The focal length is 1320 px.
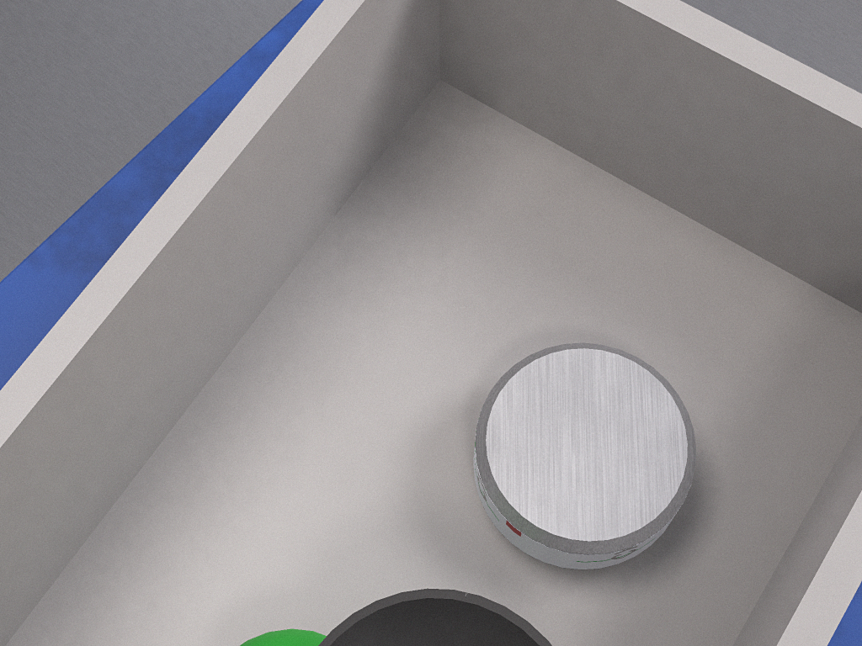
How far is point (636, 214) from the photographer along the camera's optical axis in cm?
58.3

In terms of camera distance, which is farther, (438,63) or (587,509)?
(438,63)

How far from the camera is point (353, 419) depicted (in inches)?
21.54

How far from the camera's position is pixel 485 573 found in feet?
1.713

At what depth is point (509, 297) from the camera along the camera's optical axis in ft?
1.863

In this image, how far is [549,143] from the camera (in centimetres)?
59.7

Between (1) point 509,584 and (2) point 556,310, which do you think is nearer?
(1) point 509,584

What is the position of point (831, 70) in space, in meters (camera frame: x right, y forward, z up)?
(0.491, 1.627, 0.311)

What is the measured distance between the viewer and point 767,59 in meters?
0.476

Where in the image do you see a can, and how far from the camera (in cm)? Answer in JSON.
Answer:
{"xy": [583, 455], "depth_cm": 50.4}

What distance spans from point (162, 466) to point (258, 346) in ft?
0.209

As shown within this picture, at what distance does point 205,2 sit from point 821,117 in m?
1.314

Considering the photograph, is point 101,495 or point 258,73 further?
point 258,73

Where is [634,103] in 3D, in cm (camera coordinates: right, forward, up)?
(8.2, 53.4, 8.8)

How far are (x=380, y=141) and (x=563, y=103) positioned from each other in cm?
8.2

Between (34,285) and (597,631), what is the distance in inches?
11.01

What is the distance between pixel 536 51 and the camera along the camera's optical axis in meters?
0.545

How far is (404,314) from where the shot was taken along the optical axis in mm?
565
